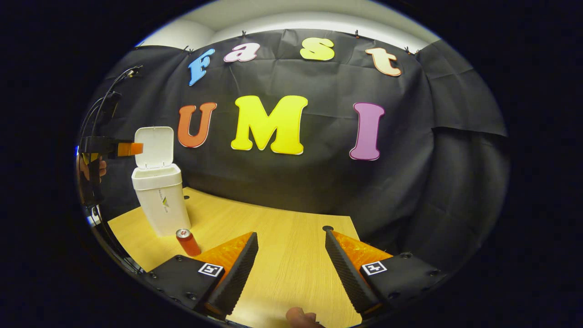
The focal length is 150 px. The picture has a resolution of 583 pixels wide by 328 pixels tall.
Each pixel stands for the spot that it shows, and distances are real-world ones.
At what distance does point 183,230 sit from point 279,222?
41.4cm

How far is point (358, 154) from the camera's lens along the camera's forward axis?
0.621 m

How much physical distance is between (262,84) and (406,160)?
86.9cm

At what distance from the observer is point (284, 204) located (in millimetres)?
736

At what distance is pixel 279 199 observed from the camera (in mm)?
730

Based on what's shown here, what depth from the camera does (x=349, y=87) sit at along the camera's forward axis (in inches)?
22.72

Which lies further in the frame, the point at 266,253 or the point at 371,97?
the point at 371,97

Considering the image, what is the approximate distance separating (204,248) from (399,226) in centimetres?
103.8

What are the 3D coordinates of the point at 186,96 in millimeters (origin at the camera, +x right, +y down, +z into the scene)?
(-696, -542, 660)

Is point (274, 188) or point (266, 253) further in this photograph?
point (274, 188)

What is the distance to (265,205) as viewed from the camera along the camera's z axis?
2.481 feet

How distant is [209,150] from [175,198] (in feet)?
1.293

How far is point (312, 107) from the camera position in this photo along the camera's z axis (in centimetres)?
60.5

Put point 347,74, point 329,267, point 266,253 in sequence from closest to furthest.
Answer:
point 329,267
point 266,253
point 347,74

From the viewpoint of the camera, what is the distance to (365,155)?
2.030 ft

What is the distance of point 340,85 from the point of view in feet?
1.901

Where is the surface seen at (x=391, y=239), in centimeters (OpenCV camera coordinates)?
(65.6, 53.6, 69.7)

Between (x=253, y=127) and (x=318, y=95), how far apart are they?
34.8 centimetres

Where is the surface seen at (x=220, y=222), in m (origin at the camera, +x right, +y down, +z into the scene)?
(-0.314, 0.265, 0.548)

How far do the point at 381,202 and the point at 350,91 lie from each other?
2.189ft

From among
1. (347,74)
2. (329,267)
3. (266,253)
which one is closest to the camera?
(329,267)

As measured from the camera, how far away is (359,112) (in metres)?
0.587

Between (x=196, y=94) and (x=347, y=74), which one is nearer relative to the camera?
(x=347, y=74)
